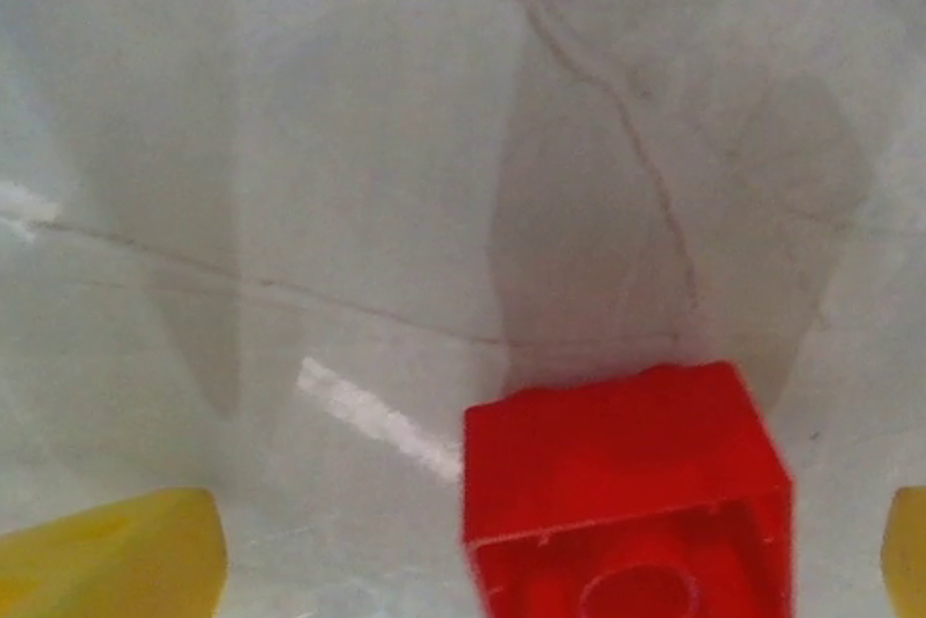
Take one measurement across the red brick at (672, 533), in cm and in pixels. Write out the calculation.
Physical span ~ 3.3 cm
Edges: (472, 569), (790, 513)
Apparent span = sqrt((790 - 472)**2 + (569 - 513)**2) = 323 px
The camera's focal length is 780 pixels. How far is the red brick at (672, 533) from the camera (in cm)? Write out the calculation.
Depth = focal length * physical span / apparent span = 780 * 3.3 / 323 = 8.0 cm
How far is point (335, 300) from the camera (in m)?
0.087
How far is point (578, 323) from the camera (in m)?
0.091
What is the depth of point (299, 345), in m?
0.089
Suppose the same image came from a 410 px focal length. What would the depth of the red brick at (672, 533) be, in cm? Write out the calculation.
Depth = focal length * physical span / apparent span = 410 * 3.3 / 323 = 4.2 cm
